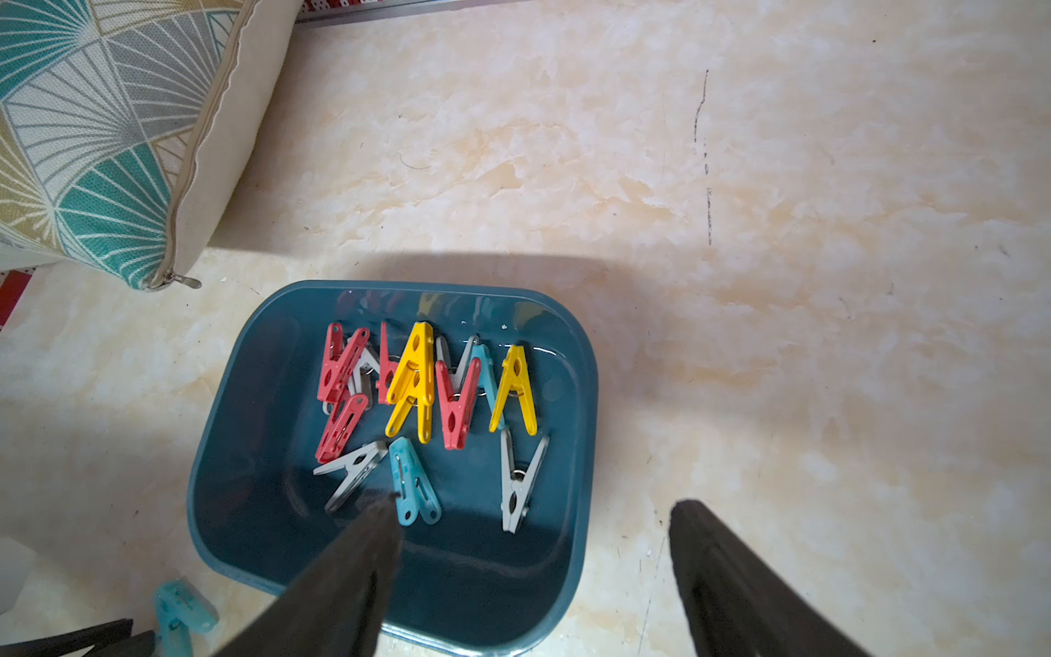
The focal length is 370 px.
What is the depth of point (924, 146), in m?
0.240
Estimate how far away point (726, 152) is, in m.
0.273
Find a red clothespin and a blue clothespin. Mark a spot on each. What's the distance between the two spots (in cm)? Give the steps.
Red clothespin: at (348, 411), depth ≈ 26.6 cm
Blue clothespin: at (184, 614), depth ≈ 26.4 cm
Difference across the image ≈ 18.0 cm
Depth difference = 26.6 − 26.4 = 0.2 cm
Total distance = √(difference across the image² + depth difference²) = √(18.0² + 0.2²) = 18.0 cm
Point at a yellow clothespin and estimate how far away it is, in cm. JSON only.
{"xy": [516, 375], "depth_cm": 24.5}
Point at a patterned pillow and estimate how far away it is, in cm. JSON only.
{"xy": [107, 67], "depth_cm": 25.9}
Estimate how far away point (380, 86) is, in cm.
39.3
